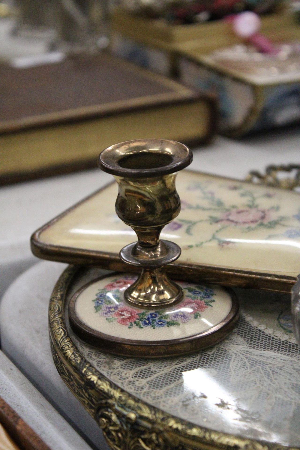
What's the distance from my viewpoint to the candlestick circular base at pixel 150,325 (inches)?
14.8
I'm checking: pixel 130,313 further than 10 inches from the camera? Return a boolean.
True
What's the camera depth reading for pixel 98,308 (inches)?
15.4
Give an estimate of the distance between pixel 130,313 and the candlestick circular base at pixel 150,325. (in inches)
0.5
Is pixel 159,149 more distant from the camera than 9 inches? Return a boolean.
True
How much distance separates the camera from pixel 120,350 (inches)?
14.5
